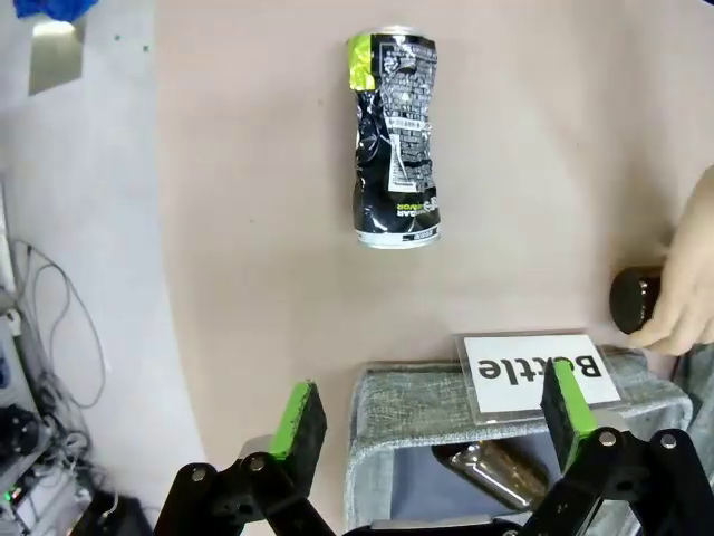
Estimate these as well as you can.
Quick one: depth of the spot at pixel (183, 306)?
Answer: about 303 millimeters
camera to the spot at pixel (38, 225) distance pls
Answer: about 1109 millimeters
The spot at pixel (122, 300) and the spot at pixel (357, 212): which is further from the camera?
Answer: the spot at pixel (122, 300)
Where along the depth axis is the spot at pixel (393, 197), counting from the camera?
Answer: about 231 millimeters
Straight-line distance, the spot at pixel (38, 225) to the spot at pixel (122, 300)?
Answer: about 446 millimeters
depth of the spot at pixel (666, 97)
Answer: about 251 millimeters
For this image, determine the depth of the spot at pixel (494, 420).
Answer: about 237 millimeters
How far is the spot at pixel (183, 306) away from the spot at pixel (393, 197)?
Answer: about 189 millimeters
